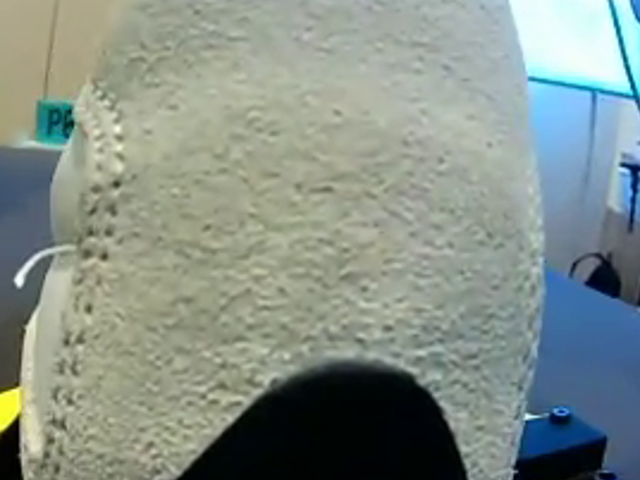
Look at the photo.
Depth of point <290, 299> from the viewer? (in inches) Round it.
2in
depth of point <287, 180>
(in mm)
48mm
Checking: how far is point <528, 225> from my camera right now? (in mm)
56mm
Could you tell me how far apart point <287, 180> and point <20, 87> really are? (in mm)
2577mm
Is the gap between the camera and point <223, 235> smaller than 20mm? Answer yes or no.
no
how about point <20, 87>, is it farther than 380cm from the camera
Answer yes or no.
no
